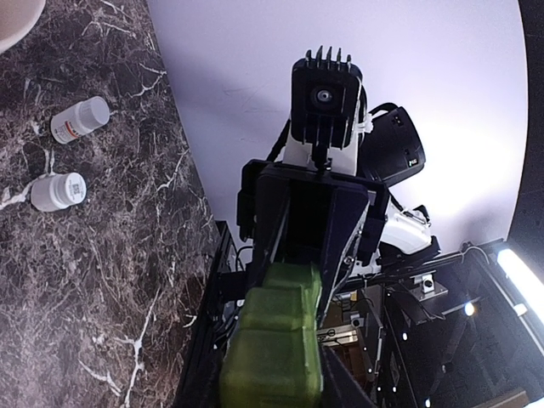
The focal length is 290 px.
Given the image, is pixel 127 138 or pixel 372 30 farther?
pixel 372 30

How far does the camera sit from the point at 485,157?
0.655 meters

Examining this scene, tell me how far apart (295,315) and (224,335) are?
0.557 metres

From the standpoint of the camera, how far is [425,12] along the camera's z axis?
0.505 m

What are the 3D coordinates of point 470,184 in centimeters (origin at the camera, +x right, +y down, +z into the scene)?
(59.4, -6.0, 69.8)

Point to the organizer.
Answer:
(276, 340)

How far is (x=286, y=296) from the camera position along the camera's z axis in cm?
9.4

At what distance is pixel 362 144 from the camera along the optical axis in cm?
23.8

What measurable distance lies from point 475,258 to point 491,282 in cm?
11.3

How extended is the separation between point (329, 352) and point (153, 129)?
0.464 m

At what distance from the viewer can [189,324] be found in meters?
0.447

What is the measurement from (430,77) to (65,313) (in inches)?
31.29

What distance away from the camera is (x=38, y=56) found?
0.680 feet

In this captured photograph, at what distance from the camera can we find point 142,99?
432 millimetres

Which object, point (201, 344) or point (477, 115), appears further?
point (477, 115)

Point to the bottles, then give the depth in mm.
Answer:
(59, 190), 191 mm

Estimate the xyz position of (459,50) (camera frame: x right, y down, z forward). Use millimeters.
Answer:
(477, -378, 534)

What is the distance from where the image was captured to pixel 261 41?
1.880 feet

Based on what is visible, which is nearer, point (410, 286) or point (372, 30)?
point (372, 30)
